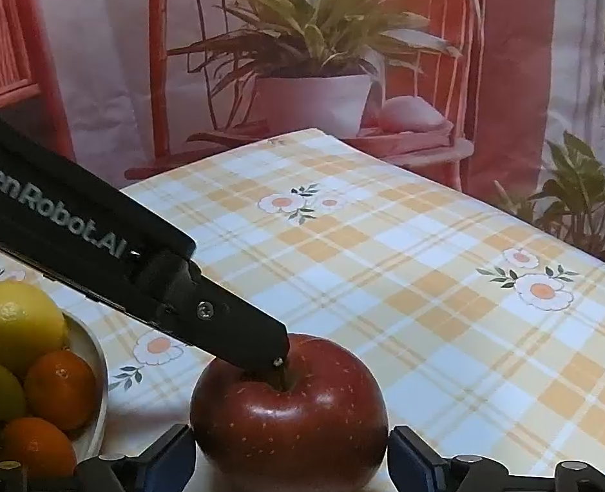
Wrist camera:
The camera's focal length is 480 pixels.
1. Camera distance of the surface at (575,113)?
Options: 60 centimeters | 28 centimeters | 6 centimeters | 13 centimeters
60 centimeters
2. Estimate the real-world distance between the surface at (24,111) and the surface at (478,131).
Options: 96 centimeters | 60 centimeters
60 centimeters
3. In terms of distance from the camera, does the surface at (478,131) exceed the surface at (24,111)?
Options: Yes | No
Yes
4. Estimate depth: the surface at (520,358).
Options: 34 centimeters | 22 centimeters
22 centimeters
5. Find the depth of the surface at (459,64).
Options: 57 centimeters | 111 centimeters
57 centimeters
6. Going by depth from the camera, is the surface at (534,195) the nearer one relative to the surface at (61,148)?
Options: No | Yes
No
